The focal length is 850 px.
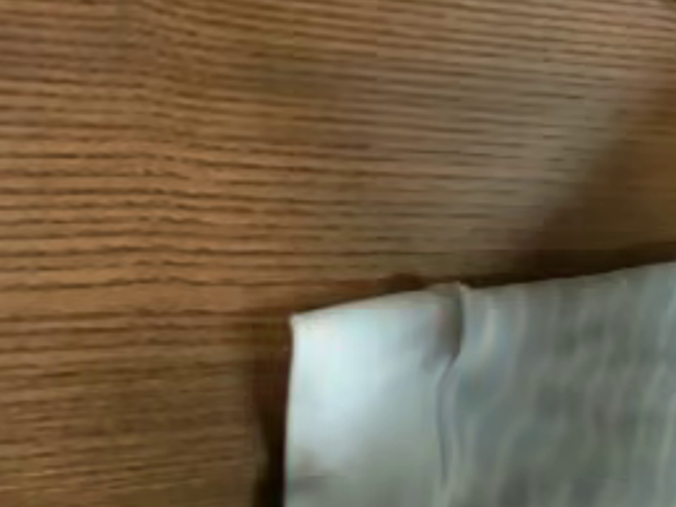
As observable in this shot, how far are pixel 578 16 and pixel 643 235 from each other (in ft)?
0.18

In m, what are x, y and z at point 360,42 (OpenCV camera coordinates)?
(0.004, -0.041, 0.168)

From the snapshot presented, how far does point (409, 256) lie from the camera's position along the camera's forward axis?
0.18 metres

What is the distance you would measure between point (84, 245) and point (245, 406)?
0.05 m

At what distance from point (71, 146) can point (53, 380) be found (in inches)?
1.71

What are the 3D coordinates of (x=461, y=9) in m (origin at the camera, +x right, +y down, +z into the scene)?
(0.025, -0.050, 0.174)

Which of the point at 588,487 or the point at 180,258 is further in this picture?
the point at 588,487

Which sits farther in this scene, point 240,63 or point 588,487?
point 588,487

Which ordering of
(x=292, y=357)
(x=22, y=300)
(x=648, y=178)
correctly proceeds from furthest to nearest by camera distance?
(x=648, y=178) > (x=292, y=357) > (x=22, y=300)

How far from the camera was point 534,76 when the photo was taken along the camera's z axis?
18.3 centimetres

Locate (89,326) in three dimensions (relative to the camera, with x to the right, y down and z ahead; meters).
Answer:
(-0.046, 0.014, 0.159)

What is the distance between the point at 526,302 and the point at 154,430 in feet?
0.28

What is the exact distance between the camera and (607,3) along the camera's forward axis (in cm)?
18.6

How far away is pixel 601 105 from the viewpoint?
0.19m

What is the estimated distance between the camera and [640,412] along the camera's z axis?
209 millimetres

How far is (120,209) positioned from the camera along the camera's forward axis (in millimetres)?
157

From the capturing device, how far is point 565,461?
0.666 ft

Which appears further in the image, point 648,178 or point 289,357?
point 648,178

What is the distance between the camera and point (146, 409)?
166 millimetres

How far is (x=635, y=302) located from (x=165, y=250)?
114mm

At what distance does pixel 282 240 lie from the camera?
16.9cm

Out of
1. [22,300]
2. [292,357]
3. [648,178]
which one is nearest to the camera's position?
[22,300]
